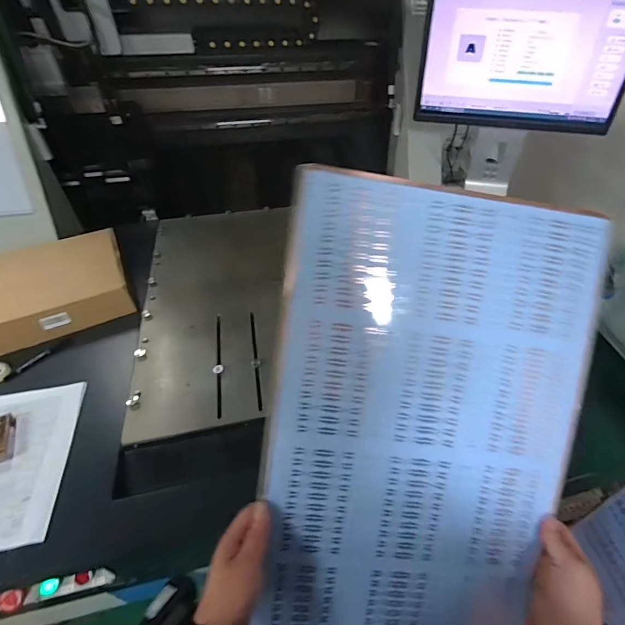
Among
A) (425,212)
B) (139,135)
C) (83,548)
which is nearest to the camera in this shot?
(425,212)

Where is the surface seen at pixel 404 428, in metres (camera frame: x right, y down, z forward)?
(0.106, 0.131, 0.440)

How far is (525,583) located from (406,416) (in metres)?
0.253

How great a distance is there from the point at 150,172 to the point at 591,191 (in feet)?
6.249

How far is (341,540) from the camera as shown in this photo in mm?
459

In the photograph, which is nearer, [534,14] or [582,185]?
[534,14]

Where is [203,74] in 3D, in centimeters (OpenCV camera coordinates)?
(-35.3, -79.2, 133.0)

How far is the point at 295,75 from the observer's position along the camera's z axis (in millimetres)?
1387

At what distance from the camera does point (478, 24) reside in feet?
2.518

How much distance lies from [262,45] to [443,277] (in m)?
1.251

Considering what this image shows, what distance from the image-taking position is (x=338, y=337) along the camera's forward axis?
42.3 centimetres

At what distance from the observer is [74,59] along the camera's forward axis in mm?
1134

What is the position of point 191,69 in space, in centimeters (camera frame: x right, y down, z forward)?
(-38.9, -79.7, 131.4)

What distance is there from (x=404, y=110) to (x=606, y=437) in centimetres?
130.2

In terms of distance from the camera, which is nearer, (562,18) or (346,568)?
(346,568)

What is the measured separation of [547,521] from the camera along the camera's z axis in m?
0.456

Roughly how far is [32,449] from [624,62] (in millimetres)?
1379

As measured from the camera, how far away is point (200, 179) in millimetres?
1831

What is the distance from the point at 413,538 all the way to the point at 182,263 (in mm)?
885

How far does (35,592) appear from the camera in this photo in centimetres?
71.4

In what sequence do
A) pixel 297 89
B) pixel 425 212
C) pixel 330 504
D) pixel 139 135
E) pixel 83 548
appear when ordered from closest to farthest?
pixel 425 212
pixel 330 504
pixel 83 548
pixel 297 89
pixel 139 135

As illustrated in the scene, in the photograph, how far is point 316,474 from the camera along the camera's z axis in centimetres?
44.5

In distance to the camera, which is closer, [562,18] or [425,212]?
[425,212]
